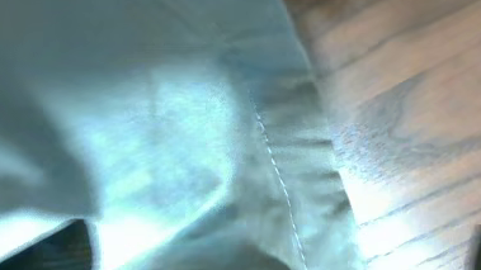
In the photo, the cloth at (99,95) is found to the left of the gripper.
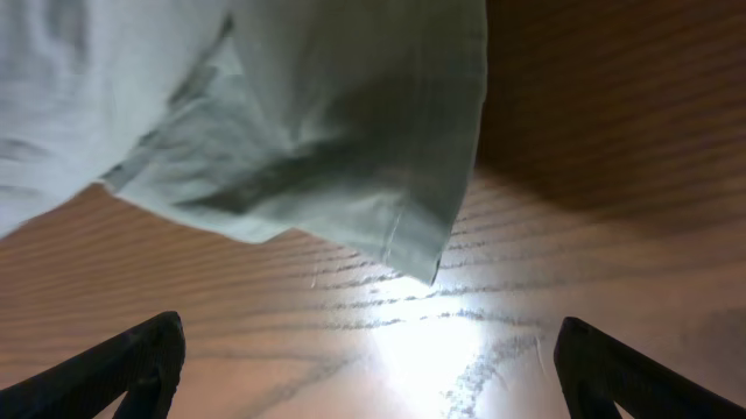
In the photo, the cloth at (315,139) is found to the left of the gripper.
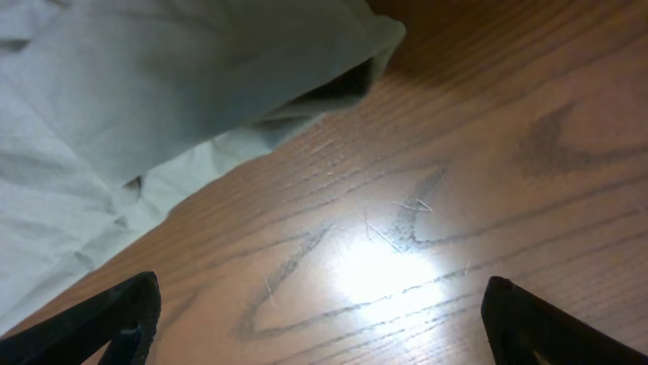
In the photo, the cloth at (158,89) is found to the left of the gripper.
